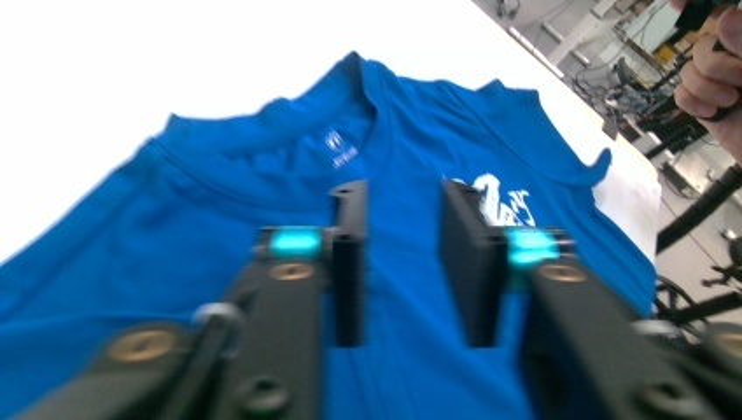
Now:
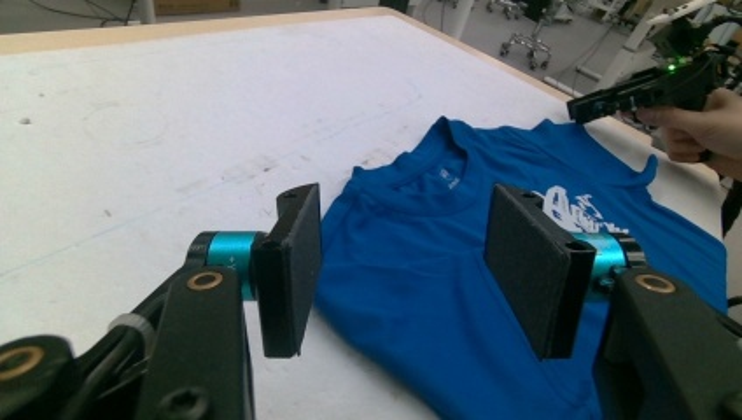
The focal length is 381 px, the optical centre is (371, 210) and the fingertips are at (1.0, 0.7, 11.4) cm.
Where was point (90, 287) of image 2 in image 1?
out of view
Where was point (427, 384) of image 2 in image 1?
out of view
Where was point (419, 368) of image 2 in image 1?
out of view
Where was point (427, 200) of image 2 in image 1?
[291, 182]
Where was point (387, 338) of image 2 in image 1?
out of view
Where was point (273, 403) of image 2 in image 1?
out of view
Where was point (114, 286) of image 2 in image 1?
out of view
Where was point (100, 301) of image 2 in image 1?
out of view
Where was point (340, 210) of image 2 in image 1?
[115, 194]
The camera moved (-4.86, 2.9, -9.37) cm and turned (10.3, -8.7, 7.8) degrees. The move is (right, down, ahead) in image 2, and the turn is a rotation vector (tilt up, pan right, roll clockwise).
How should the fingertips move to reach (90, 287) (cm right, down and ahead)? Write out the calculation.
In image 1: out of view, so can't triangulate
Estimated depth ≈ 17.1 cm
Right of the camera ≈ -12.8 cm
Down from the camera ≈ 3.5 cm
From the fingertips = (right, down, depth) − fingertips = (-12.8, 3.5, 17.1) − (1.0, 0.7, 11.4) = (-13.8, 2.8, 5.7) cm
Between the fingers? no
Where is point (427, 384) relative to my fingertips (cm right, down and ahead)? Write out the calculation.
In image 1: out of view, so can't triangulate
Estimated depth ≈ 16.7 cm
Right of the camera = (x − centre x) × depth ÷ focal length = (427 − 371) × 16.7 ÷ 381 = 2.5 cm
Down from the camera = (y − centre y) × depth ÷ focal length = (384 − 210) × 16.7 ÷ 381 = 7.6 cm
From the fingertips = (right, down, depth) − fingertips = (2.5, 7.6, 16.7) − (1.0, 0.7, 11.4) = (1.5, 6.9, 5.3) cm
Between the fingers? no
